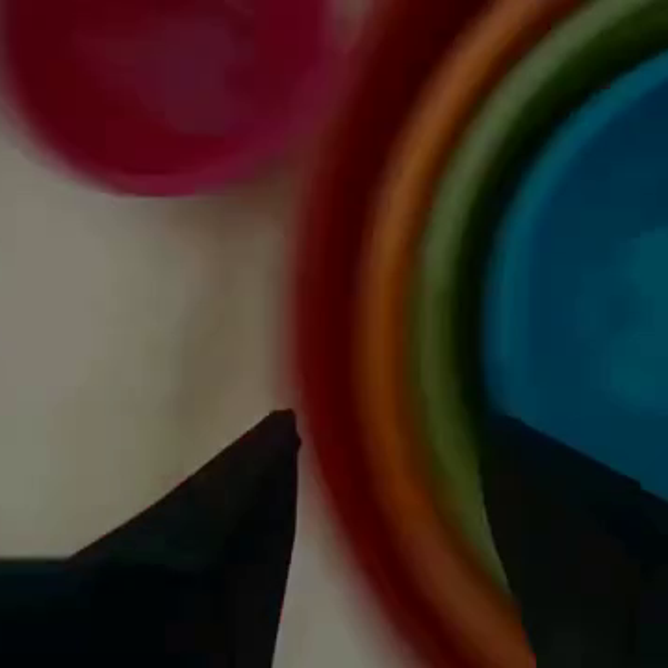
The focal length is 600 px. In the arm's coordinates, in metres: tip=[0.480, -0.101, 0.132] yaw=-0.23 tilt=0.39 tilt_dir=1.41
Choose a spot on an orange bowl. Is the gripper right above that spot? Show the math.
Orange bowl: pixel (464, 592)
Going straight down, the gripper lands at: (395, 426)
Offset right in the image ≈ 0.016 m
Offset up in the image ≈ -0.040 m
Image right, in the arm's axes = (cos(yaw), sin(yaw)) = (cos(-0.23), sin(-0.23)) = (0.974, -0.228)
Image up, in the arm's axes = (-sin(yaw), cos(yaw)) = (0.228, 0.974)
Move = offset right * image right + offset up * image up = 0.016 * (0.974, -0.228) + (-0.040) * (0.228, 0.974) = (0.006, -0.043) m
New position = tip + move = (0.480, -0.101) + (0.006, -0.043) = (0.486, -0.144) m
Distance to move = sqrt(0.006^2 + (-0.043)^2) = 0.043 m
Lined up (within 0.02 m)? 0.043 >= 0.02, so no
